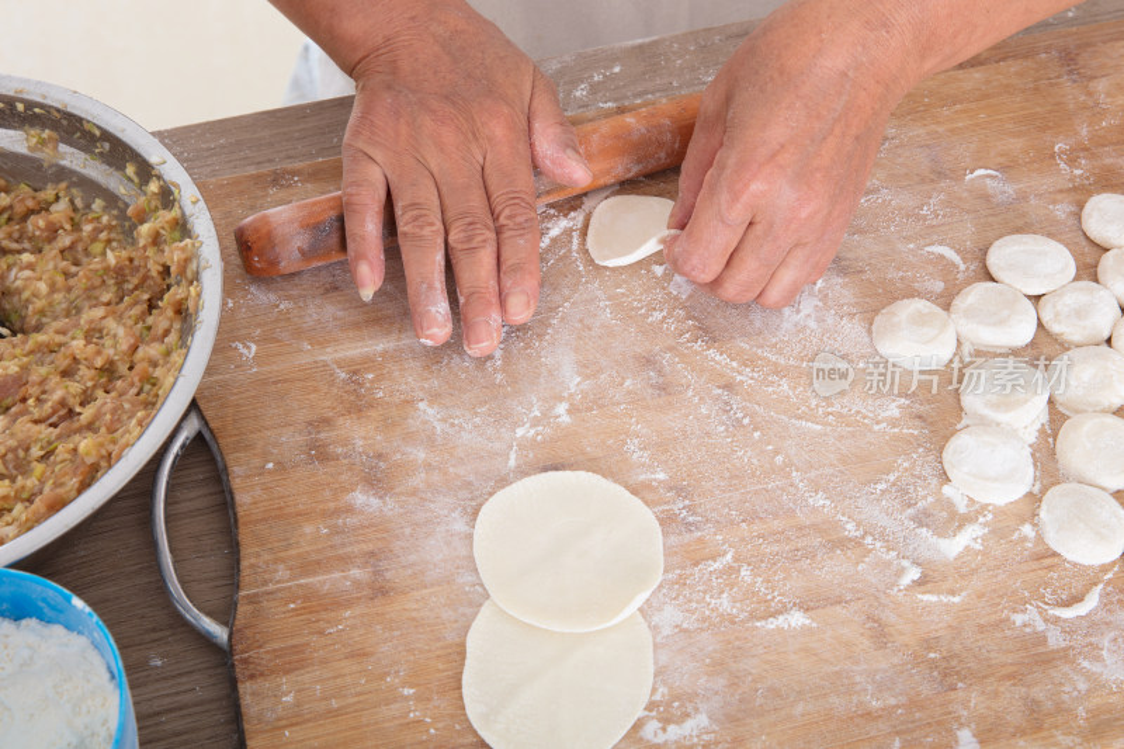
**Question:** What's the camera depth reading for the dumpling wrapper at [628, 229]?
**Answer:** Approximately 487 millimeters

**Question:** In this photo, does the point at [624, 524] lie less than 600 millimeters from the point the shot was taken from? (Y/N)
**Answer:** Y

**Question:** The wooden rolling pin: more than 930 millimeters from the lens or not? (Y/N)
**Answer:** N

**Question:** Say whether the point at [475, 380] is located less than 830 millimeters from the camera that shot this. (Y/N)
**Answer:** Y

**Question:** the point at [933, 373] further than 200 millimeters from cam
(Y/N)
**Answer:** Y

